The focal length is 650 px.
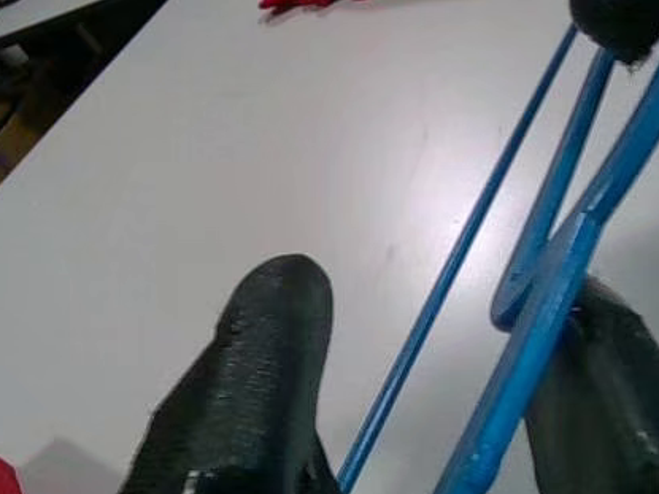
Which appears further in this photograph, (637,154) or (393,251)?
(393,251)

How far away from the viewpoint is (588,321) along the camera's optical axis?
7.2 centimetres

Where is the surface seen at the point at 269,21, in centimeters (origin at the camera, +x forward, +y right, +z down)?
(63.2, -5.9, -22.1)

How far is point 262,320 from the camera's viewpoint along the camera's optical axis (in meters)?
0.077

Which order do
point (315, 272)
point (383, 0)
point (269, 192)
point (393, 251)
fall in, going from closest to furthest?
point (315, 272), point (393, 251), point (269, 192), point (383, 0)

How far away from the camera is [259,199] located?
0.427 m

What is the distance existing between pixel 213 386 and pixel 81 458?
0.307m

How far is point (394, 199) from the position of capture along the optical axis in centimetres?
36.9

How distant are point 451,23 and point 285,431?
1.530 ft

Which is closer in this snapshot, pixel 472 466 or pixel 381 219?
pixel 472 466

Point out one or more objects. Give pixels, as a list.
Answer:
- hanger [548, 285]

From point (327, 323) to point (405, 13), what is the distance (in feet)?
1.586

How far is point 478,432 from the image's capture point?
0.065 metres

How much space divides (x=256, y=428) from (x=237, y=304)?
0.024m

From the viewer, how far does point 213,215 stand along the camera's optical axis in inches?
17.23

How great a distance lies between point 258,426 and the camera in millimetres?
63

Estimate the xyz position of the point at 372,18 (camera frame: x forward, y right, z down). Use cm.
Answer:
(54.1, 3.7, -19.4)

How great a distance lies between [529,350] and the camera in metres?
0.070
